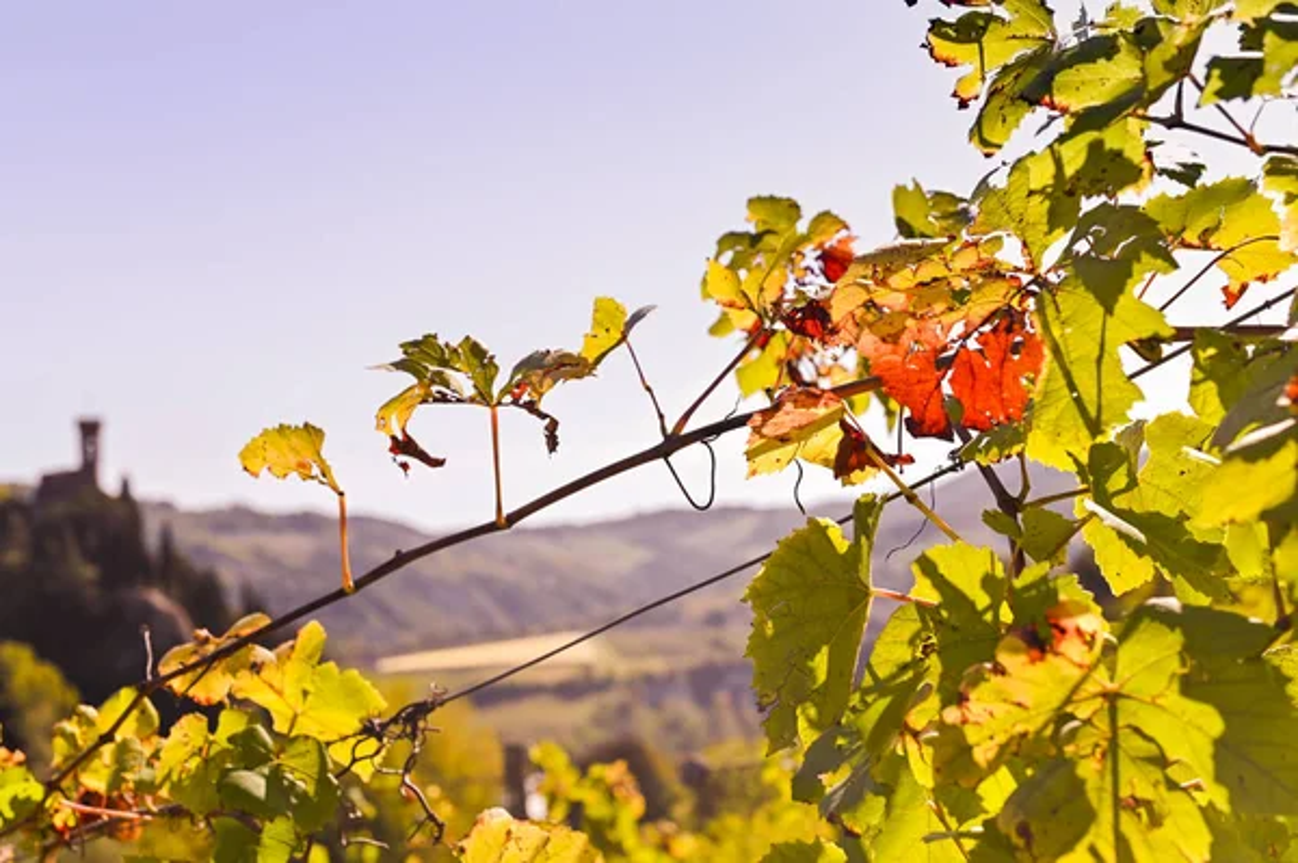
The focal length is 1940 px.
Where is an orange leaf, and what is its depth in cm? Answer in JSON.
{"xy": [996, 375], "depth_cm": 103.6}
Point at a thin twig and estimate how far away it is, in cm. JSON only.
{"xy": [684, 593], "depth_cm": 104.5}
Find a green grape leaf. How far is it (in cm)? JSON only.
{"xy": [810, 626], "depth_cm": 103.1}
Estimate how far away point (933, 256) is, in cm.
103.5
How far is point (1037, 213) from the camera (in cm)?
103.3
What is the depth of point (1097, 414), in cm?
102.8
